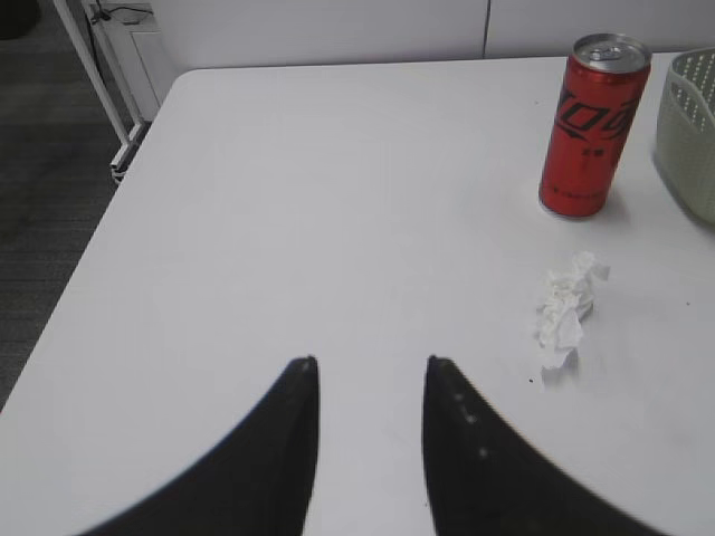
If I'm looking through this camera, how far away is the spot at pixel (343, 503)?
About 0.329 metres from the camera.
In the actual world, the spot at pixel (675, 439) is how far from the spot at pixel (286, 168)?
~0.391 metres
Where along the depth axis is the spot at pixel (370, 174), counting from the camera?
The camera is 0.529 metres from the spot at pixel (370, 174).
Estimate how far from the lens the spot at pixel (675, 439) is.
0.336 metres or so.
i need the depth for the spot at pixel (295, 19)
0.646 metres.
is the spot at pixel (688, 32) more distant from the lens than the spot at pixel (121, 209)
Yes
